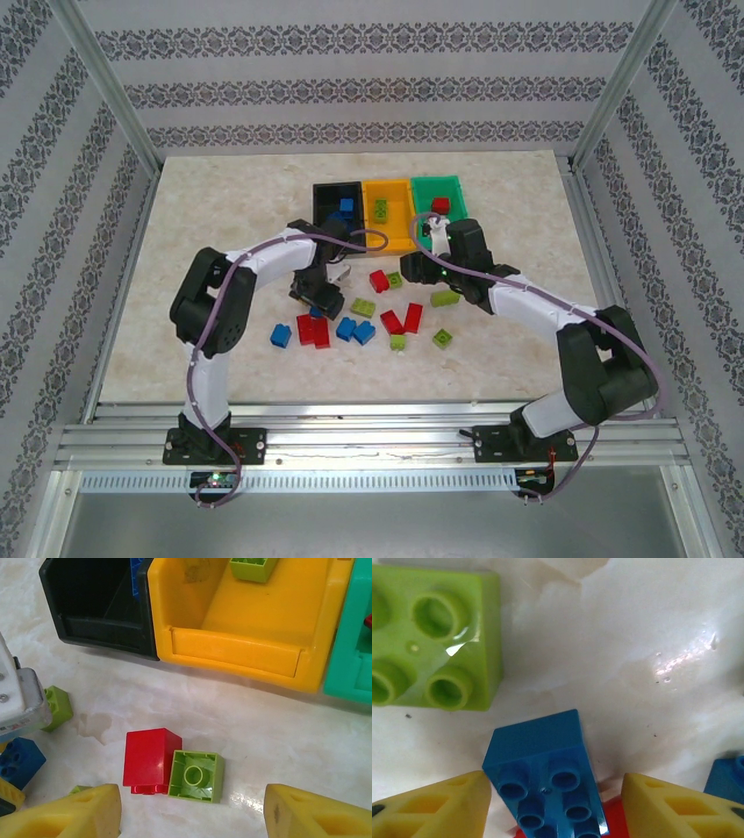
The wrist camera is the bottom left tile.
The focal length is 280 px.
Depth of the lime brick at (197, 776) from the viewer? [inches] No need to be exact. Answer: about 8 in
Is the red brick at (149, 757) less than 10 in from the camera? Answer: yes
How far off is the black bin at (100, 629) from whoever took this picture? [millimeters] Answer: about 242 mm
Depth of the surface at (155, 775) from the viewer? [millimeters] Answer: about 184 mm
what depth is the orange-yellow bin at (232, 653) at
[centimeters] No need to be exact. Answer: about 19 cm
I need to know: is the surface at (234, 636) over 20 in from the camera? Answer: no
